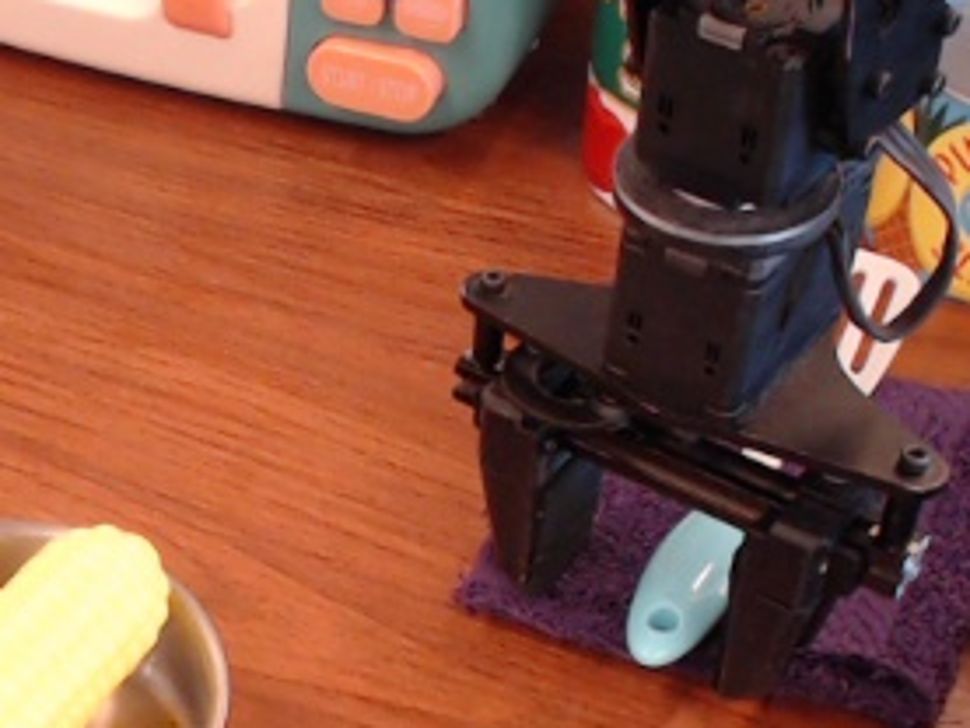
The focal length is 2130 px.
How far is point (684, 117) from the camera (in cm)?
36.5
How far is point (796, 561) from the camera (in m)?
0.400
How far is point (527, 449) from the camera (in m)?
0.431
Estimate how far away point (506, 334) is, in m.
0.436
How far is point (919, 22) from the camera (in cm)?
35.8
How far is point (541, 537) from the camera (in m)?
0.449
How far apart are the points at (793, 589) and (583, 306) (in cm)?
7.1
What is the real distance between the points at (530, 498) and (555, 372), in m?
0.027
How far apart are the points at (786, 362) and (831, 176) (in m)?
0.041
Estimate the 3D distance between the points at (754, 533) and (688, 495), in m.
0.022
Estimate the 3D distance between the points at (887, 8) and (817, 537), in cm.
9.8
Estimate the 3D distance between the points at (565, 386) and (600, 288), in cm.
2.1
